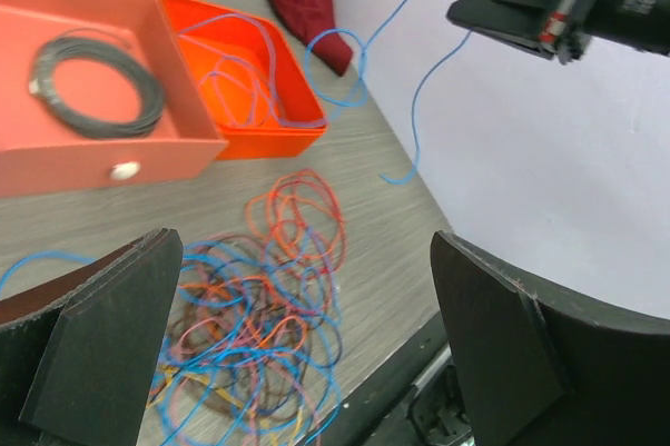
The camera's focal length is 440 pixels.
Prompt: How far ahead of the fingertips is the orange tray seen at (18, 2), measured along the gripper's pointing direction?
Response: about 0.305 metres

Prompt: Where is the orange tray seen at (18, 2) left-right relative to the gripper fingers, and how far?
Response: left 0.265 metres

